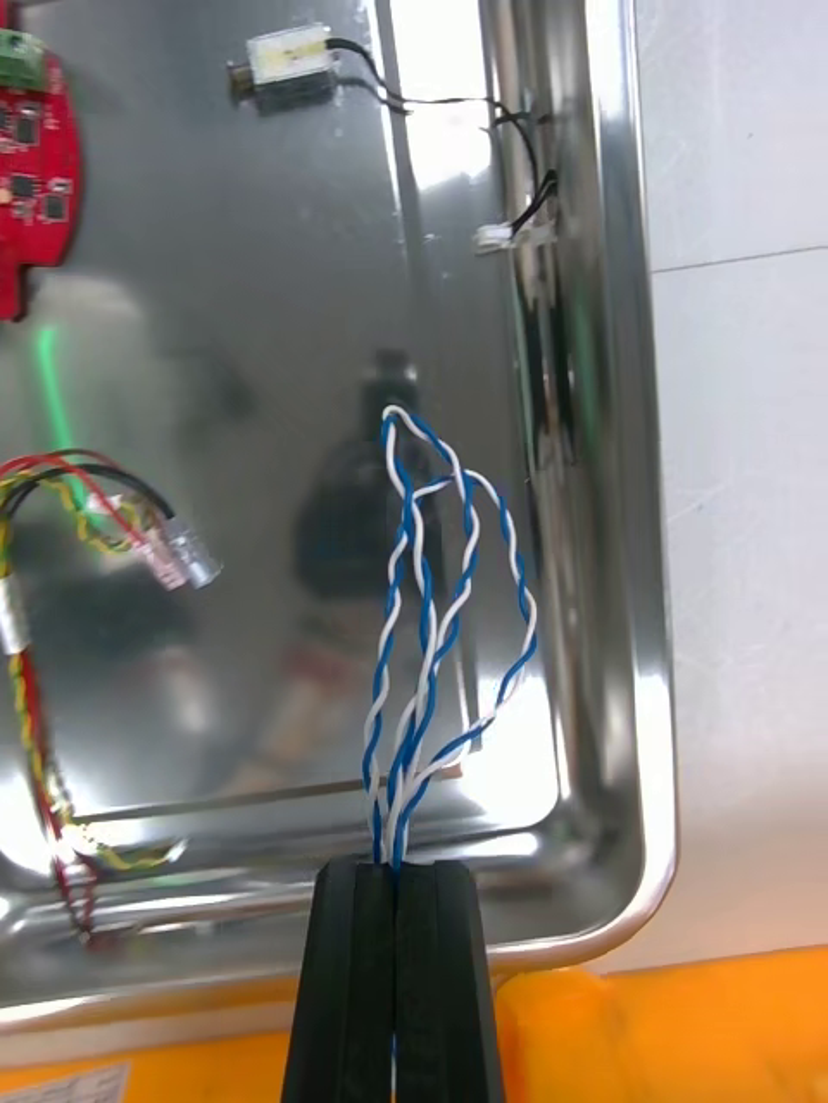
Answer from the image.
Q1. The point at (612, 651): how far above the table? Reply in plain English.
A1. The point at (612, 651) is 2.3 cm above the table.

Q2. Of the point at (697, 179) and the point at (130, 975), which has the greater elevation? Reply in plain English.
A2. Of the point at (697, 179) and the point at (130, 975), the point at (130, 975) is higher.

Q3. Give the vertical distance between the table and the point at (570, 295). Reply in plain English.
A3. Measured up from the table, the point at (570, 295) is at 1.6 cm.

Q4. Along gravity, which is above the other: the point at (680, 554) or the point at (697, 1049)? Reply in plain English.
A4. The one that's higher is the point at (697, 1049).

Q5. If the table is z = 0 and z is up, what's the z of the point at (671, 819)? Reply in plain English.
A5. The point at (671, 819) is 3.1 cm above the table.

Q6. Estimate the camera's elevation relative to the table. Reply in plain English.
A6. The lens's height over the table is 20.4 cm.

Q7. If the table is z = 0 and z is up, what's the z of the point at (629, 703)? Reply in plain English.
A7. The point at (629, 703) is 2.8 cm above the table.

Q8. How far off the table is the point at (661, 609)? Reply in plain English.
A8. Relative to the table, the height of the point at (661, 609) is 3.2 cm.

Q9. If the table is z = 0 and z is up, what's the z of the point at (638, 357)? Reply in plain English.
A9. The point at (638, 357) is 3.1 cm above the table.

